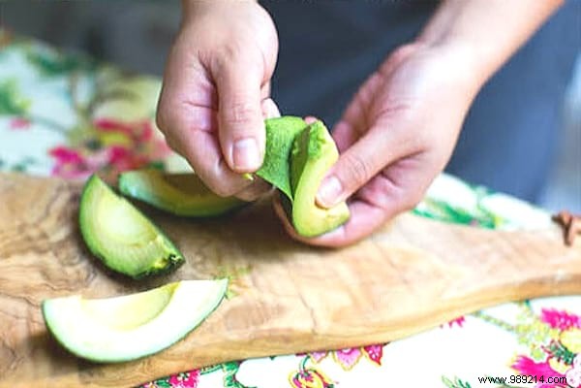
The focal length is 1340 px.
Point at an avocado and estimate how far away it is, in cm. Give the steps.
Pixel: (131, 320)
Opposite edges: (53, 334), (220, 301)
Apparent size = √((220 − 53)² + (334 − 301)²) = 170 px
Physical size ≈ 9.3 cm
Depth = focal length × physical size / apparent size = 1340 × 9.3 / 170 = 73.3 cm
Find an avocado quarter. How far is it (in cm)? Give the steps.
Pixel: (301, 172)
Opposite edges: (286, 116), (320, 234)
Apparent size = √((320 − 286)² + (234 − 116)²) = 123 px
Physical size ≈ 7.2 cm
Depth = focal length × physical size / apparent size = 1340 × 7.2 / 123 = 78.4 cm
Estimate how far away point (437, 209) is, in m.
0.93
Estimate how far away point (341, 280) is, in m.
0.82
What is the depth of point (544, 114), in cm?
112.5
